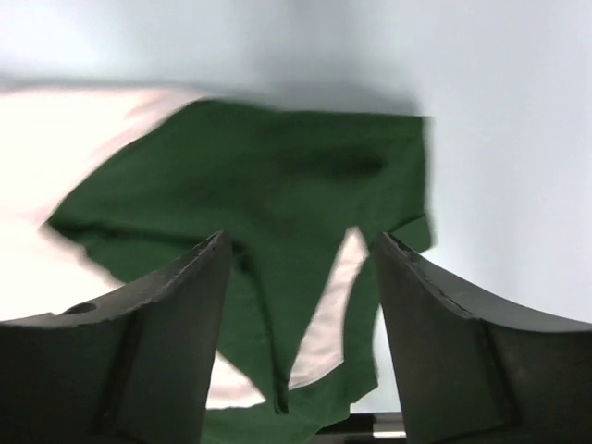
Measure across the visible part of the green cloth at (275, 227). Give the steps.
Physical size ≈ 22.9 cm
Edge pixels: (188, 105), (374, 367)
Size in pixels = sqrt((374 - 188)^2 + (367 - 105)^2) = 321 px
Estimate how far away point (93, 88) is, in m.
0.215
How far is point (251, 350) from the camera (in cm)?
27.7
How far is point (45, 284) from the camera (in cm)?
28.8
